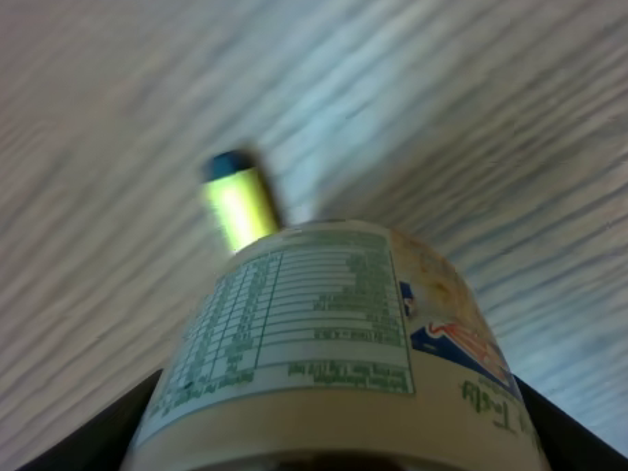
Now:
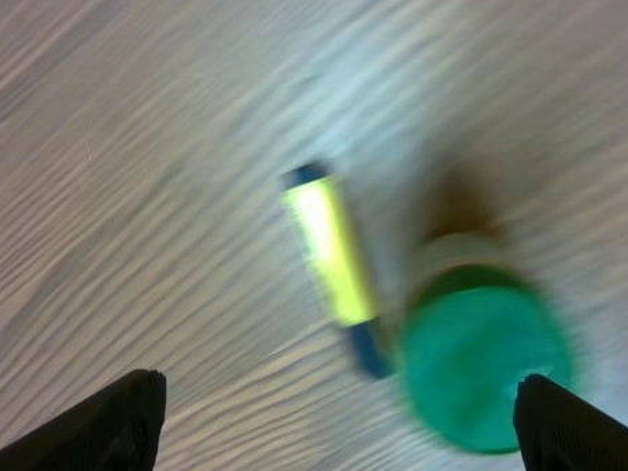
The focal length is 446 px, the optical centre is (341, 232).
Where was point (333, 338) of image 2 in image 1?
hidden
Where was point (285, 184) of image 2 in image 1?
[206, 176]
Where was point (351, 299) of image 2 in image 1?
hidden
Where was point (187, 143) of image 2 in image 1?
[79, 123]
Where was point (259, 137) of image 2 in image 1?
[171, 116]
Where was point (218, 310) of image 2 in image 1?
[129, 335]
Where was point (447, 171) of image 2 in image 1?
[412, 160]
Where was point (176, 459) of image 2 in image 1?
out of view
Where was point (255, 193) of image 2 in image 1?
[168, 189]
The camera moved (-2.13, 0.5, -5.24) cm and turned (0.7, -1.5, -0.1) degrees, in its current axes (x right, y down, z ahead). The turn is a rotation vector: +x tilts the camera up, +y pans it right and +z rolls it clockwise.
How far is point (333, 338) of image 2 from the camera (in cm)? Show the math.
Match in image 1: hidden, so can't triangulate
Estimated depth ≈ 25.4 cm
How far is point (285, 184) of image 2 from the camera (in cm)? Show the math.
Match in image 1: (206, 176)
Lens distortion: small
With the camera's turn undone = (206, 176) rotated by (-0.7, 1.5, 0.1) degrees = (219, 182)
Disparity in x = 219 - 285 = -66 px
Pixels from centre = 219 - 341 = -122 px
Depth = (focal length × move right - pixels from centre × move ahead) / disparity = (446 × (-2.13) - (-122) × (-5.24)) / (-66) = (-949.98 - 639.28) / (-66) = -1589.26 / (-66) = 24.1 cm
